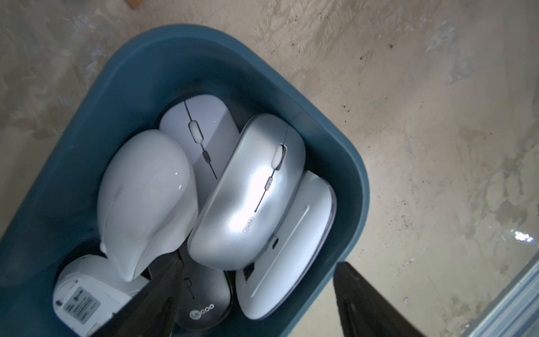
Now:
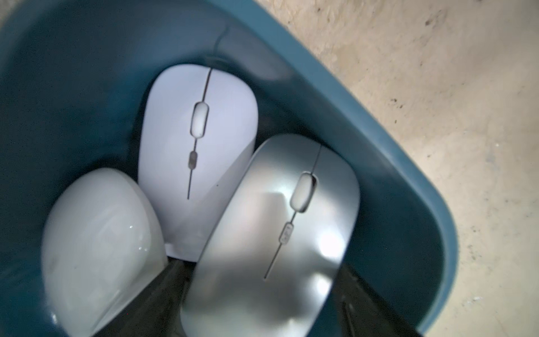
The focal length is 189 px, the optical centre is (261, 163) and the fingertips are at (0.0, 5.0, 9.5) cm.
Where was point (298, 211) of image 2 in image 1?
[275, 169]
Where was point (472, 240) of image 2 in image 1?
[404, 211]
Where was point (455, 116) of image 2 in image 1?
[383, 119]
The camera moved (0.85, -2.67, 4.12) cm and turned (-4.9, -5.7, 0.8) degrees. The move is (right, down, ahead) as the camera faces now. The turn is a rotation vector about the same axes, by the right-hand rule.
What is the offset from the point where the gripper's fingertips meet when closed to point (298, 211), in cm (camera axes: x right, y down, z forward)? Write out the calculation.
Same point in image 1: (275, 169)
Lens distortion: small
With the camera's turn undone = (275, 169) rotated by (4.9, 5.7, -0.8) degrees = (294, 152)
Disparity in y = 152 - 211 = -59 px
Pixels from centre = 152 - 163 = -11 px
Depth = (focal length * move down - pixels from centre * move ahead) / disparity = (189 * (-2.67) - (-11) * 4.12) / (-59) = (-504.63 - (-45.32)) / (-59) = -459.31 / (-59) = 7.8 cm
Right of the camera = (x - centre x) * depth / focal length = (298 - 261) * 7.8 / 189 = 1.5 cm
Down from the camera = (y - centre y) * depth / focal length = (211 - 163) * 7.8 / 189 = 2.0 cm
From the fingertips = (right, down, depth) - fingertips = (1.5, 2.0, 7.8) - (0.0, 5.0, 9.5) = (1.5, -3.0, -1.7) cm
Between the fingers? no
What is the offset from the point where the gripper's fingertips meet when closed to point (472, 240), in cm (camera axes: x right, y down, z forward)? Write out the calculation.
Same point in image 1: (404, 211)
Lens distortion: small
With the camera's turn undone = (404, 211) rotated by (4.9, 5.7, -0.8) degrees = (434, 195)
Disparity in y = 195 - 240 = -45 px
Pixels from centre = 195 - 163 = 32 px
Depth = (focal length * move down - pixels from centre * move ahead) / disparity = (189 * (-2.67) - 32 * 4.12) / (-45) = (-504.63 - 131.84) / (-45) = -636.47 / (-45) = 14.1 cm
Right of the camera: about 15.8 cm
Down from the camera: about 5.4 cm
From the fingertips = (right, down, depth) - fingertips = (15.8, 5.4, 14.1) - (0.0, 5.0, 9.5) = (15.8, 0.4, 4.6) cm
Between the fingers? no
